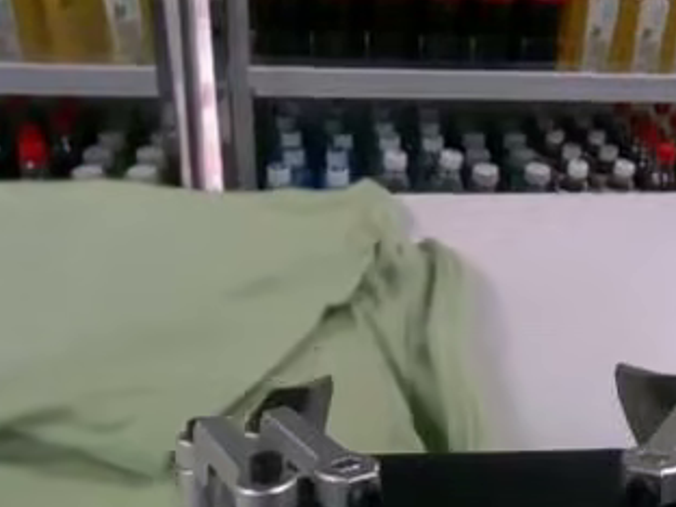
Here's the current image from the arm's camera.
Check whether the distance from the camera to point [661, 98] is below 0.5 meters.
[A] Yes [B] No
[B] No
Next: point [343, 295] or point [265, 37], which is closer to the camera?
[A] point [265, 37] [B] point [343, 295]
[B] point [343, 295]
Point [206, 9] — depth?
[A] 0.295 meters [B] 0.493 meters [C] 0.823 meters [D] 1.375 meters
[C] 0.823 meters
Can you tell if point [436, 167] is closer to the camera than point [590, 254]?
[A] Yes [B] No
[B] No
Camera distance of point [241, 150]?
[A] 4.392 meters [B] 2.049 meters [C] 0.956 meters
[C] 0.956 meters
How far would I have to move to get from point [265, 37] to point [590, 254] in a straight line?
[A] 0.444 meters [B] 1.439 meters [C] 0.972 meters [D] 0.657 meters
[D] 0.657 meters
